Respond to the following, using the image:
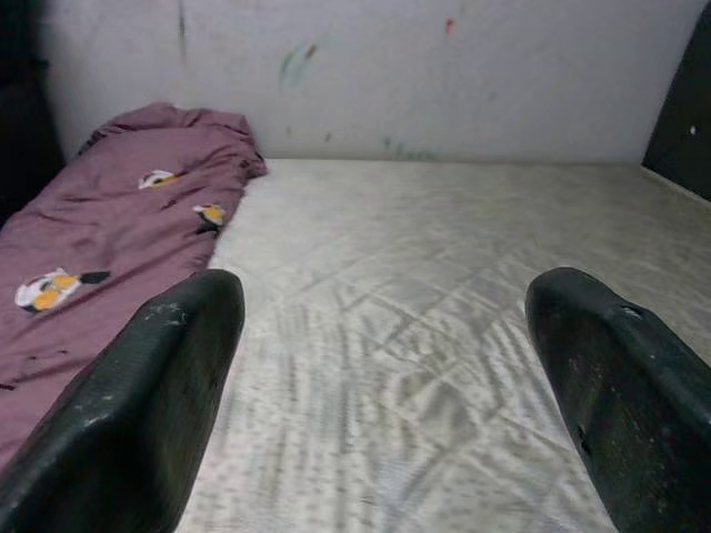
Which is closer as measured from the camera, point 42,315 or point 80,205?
point 42,315

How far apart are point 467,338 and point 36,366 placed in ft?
1.897

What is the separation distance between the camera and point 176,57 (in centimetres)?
119.5

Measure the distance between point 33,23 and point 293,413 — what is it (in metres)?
1.222

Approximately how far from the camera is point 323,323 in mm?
695

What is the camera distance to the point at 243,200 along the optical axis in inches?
41.88

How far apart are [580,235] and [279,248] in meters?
0.651

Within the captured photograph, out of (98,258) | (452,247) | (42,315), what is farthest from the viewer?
(452,247)

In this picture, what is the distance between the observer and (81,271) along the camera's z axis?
75.3cm

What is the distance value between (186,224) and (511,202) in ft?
2.507

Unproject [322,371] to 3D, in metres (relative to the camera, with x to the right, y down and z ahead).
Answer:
(-0.048, 0.142, 0.611)

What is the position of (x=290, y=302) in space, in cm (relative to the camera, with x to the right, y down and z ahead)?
(-11.0, 5.9, 73.6)

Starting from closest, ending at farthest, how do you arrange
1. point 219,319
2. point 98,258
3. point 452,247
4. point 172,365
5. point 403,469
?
point 172,365 → point 219,319 → point 403,469 → point 98,258 → point 452,247

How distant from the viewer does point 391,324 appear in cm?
69.9

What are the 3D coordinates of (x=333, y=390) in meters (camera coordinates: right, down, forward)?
(-0.031, 0.160, 0.583)

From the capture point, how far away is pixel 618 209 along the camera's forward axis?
1127 millimetres

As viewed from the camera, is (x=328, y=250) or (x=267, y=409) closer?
(x=267, y=409)

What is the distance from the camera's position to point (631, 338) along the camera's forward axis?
0.229 ft

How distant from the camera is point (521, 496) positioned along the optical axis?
46.8 centimetres

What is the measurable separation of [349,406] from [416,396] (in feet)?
0.286

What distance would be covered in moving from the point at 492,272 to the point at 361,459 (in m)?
0.468

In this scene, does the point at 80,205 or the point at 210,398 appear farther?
the point at 80,205

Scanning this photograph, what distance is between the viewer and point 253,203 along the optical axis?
104.8 centimetres
